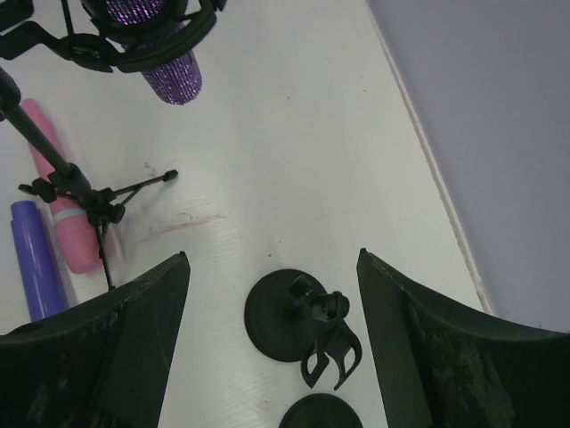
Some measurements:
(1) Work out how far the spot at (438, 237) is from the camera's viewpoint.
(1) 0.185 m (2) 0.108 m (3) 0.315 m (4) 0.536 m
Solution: 4
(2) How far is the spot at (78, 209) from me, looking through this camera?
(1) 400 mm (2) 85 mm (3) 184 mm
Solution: 1
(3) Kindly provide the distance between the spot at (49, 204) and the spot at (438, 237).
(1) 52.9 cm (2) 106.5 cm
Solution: 1
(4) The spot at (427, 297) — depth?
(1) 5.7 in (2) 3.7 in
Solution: 2
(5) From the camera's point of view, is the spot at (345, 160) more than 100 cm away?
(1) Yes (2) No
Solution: 2
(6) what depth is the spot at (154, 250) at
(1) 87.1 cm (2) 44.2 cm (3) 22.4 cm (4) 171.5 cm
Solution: 2
